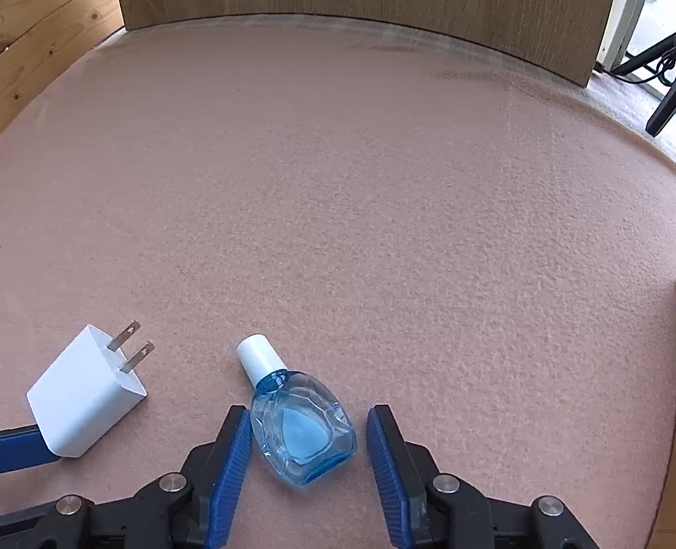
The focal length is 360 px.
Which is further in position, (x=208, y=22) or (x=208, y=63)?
(x=208, y=22)

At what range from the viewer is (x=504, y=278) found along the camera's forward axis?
5.90 inches

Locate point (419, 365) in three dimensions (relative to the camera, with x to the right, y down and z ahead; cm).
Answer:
(3.2, 3.4, 13.3)

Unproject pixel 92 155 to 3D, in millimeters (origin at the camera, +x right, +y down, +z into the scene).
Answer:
(-173, -94, 206)

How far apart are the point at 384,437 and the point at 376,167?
13.5 cm

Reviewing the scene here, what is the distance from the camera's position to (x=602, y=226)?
16.6 centimetres

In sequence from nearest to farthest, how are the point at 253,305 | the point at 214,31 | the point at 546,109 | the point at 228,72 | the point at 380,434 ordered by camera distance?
the point at 380,434, the point at 253,305, the point at 546,109, the point at 228,72, the point at 214,31

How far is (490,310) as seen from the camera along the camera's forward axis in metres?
0.143

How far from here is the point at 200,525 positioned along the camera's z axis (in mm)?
59

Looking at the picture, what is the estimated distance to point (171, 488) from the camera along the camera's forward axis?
0.066m

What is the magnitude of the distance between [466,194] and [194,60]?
25.8cm

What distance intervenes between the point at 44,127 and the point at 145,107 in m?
0.140

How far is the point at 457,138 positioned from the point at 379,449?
176 mm

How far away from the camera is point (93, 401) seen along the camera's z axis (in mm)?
106

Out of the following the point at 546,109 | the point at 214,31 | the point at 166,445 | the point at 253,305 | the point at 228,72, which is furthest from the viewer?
the point at 214,31

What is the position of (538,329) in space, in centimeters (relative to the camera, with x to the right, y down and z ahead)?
(8.8, 2.1, 13.8)

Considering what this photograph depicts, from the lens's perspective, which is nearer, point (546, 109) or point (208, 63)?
point (546, 109)

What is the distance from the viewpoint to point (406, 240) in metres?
0.160

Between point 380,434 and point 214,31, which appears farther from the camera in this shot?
point 214,31

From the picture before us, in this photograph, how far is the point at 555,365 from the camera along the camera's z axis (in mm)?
130

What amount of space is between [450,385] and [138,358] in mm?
128

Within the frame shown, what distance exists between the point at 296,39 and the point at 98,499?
1.152 feet

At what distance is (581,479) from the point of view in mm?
106
